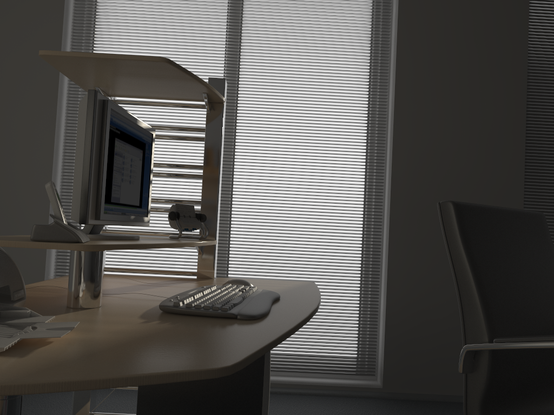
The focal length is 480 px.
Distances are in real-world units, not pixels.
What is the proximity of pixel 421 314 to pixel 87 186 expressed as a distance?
7.07 ft

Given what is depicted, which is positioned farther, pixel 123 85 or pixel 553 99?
pixel 553 99

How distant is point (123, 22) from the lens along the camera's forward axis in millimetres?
2953

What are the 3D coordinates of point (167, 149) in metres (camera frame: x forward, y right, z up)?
(3.03, -0.69, 0.37)

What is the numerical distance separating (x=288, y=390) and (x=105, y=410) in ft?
3.27

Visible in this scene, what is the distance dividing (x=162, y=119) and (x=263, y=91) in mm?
658

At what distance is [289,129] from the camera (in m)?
2.95

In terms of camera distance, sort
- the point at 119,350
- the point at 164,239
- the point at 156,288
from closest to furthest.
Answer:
the point at 119,350
the point at 156,288
the point at 164,239

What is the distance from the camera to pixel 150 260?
113 inches

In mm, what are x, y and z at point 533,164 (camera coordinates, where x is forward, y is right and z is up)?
(2949, 1578, 264)

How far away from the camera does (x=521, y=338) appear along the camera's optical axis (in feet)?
3.38

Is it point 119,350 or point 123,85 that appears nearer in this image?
point 119,350

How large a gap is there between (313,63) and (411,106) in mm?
656

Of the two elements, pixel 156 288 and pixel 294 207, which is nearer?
pixel 156 288

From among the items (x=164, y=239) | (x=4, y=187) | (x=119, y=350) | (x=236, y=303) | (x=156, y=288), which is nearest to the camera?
(x=119, y=350)

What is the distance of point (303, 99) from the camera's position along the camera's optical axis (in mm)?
3055

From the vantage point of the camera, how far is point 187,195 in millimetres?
2888

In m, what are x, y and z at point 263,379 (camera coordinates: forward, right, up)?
(1.71, -0.05, -0.61)

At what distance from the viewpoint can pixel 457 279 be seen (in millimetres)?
1213

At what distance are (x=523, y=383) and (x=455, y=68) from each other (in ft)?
7.04

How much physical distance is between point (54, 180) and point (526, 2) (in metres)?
3.04

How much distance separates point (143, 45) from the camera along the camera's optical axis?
3.05m

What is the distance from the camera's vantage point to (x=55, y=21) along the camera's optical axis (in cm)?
286
